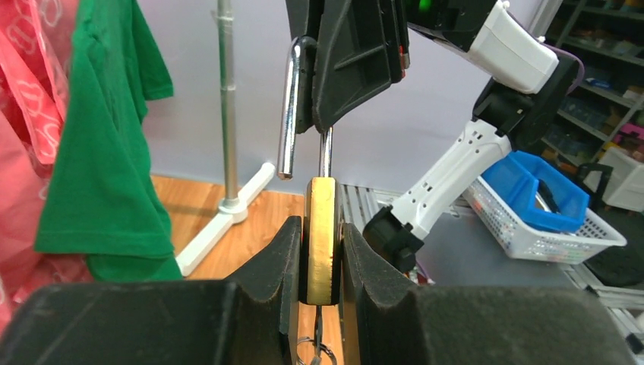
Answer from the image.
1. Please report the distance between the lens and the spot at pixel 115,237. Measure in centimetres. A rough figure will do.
28
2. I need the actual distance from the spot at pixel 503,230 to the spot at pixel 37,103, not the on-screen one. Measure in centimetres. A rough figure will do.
81
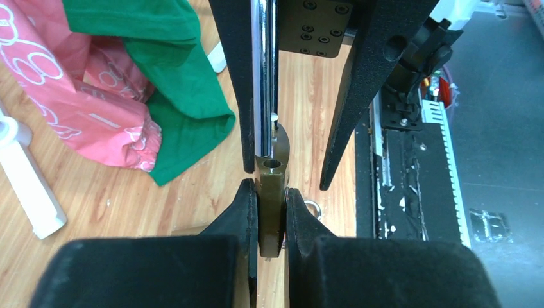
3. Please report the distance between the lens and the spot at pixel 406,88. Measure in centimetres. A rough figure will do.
47
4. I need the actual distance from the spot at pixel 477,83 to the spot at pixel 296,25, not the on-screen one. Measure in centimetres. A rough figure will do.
53
